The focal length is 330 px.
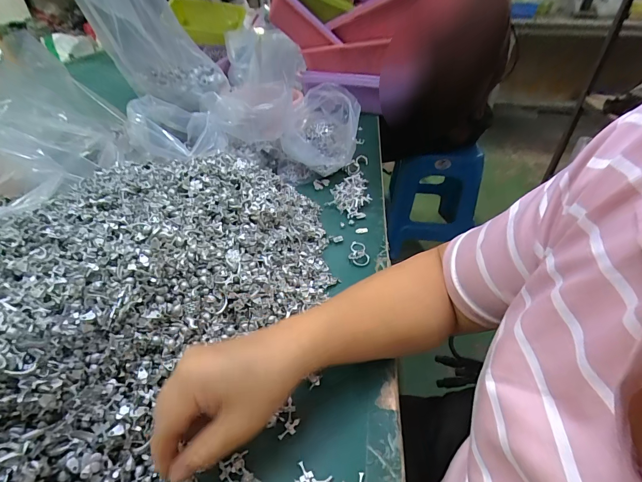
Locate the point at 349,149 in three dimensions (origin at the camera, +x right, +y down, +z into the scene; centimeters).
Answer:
(4.7, -15.0, 54.7)

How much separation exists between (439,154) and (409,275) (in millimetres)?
938

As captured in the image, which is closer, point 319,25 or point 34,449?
point 34,449

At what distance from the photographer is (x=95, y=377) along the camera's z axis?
0.858 ft

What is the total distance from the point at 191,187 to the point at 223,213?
0.047 meters

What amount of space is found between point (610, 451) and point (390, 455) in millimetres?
150

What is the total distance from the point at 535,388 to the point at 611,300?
2.61 inches

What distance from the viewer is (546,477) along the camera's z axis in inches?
6.63

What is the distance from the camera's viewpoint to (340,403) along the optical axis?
293 mm

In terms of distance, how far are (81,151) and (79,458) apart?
467 mm

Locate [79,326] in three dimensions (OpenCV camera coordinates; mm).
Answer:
(-191, 67, 265)

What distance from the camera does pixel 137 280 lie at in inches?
11.73

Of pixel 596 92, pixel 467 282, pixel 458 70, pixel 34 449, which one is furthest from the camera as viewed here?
pixel 596 92

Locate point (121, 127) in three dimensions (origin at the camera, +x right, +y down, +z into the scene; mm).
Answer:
(-347, -197, 583)

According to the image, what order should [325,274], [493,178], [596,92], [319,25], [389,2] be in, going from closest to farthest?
[325,274] → [389,2] → [319,25] → [596,92] → [493,178]

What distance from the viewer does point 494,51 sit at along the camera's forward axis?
89.8 centimetres

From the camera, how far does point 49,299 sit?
271mm

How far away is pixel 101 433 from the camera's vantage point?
9.65 inches

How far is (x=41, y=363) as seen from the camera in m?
0.238

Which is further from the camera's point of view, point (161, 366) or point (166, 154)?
point (166, 154)

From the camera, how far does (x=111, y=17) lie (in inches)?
18.58

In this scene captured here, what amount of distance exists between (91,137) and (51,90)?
14.2 centimetres
